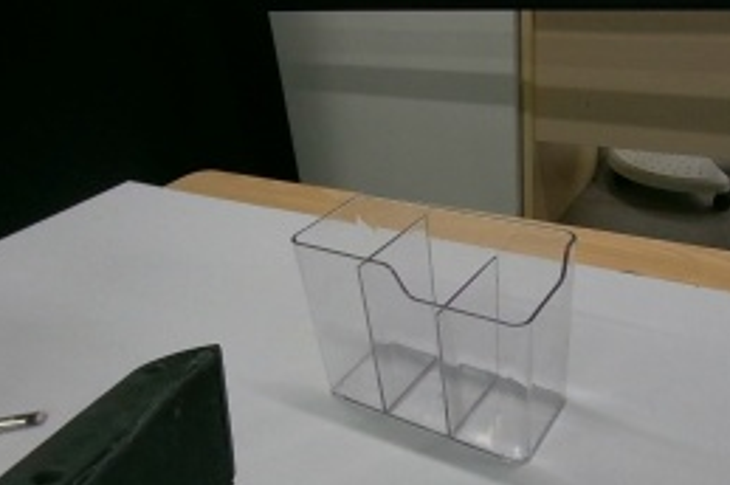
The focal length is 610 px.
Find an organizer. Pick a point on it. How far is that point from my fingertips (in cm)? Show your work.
Where the fingertips would meet: pixel (492, 368), depth ≈ 11.2 cm
Organizer: pixel (460, 317), depth ≈ 26.6 cm
Forward = object depth − fingertip depth = 26.6 − 11.2 = 15.4 cm
Right of the fingertips ≈ -0.1 cm
Down from the fingertips ≈ -1.3 cm
Total distance = √(forward² + right² + down²) = √(15.4² + (-0.1)² + (-1.3)²) = 15.5 cm
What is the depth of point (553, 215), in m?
1.818
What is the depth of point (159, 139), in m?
1.573
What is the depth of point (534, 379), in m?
0.276
